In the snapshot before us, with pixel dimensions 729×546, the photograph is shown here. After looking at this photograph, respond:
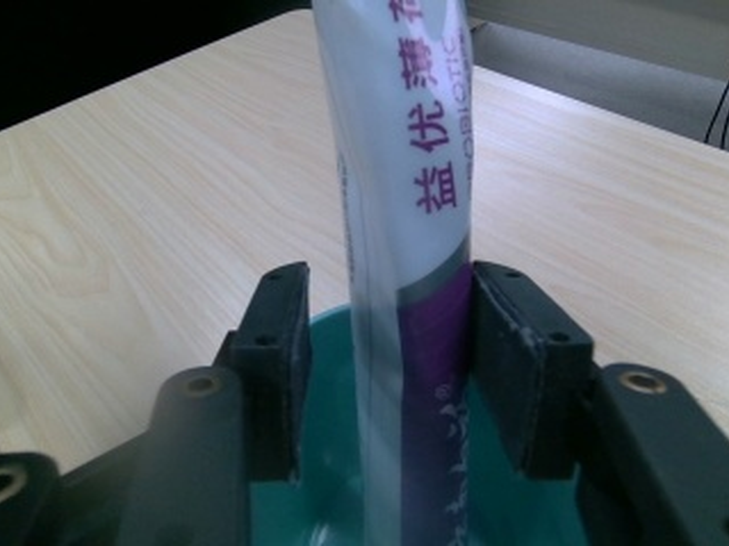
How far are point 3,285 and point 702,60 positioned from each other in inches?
56.92

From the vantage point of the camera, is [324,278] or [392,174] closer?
[392,174]

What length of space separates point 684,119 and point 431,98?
1509 mm

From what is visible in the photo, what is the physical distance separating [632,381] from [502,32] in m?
1.660

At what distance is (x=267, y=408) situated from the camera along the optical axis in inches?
2.90

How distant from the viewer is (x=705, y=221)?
0.952 feet

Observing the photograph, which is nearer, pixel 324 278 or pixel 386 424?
pixel 386 424

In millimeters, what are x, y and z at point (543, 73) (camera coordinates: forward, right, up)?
(1494, 533, 596)

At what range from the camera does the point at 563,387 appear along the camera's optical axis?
0.242 ft

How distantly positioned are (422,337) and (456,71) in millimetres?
44

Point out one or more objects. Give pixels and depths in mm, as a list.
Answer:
- cup [329, 435]: 157 mm
- tube [399, 137]: 76 mm

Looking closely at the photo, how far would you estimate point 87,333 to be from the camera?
0.254 m

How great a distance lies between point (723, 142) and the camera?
1266 millimetres

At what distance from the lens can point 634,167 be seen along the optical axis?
1.075 feet

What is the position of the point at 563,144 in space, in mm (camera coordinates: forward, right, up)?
(349, 138, 90)

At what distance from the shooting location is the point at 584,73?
4.613 feet

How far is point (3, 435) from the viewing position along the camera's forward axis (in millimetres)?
217

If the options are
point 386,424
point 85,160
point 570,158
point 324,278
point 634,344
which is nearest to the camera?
point 386,424
